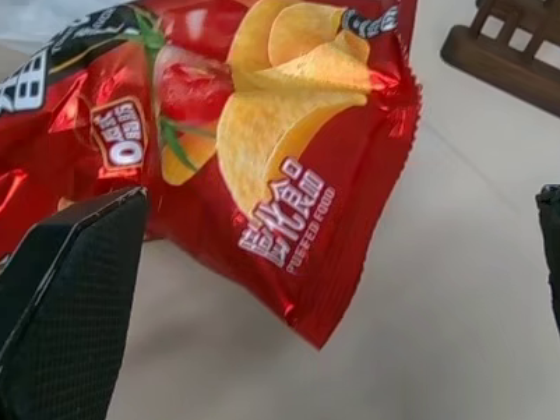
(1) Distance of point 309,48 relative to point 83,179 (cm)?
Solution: 8.5
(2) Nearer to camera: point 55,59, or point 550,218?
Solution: point 550,218
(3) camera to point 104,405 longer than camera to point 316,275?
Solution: no
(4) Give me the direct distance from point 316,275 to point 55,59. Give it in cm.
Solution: 10.1
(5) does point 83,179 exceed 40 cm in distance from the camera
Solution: no
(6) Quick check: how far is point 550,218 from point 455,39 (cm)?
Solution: 26.8
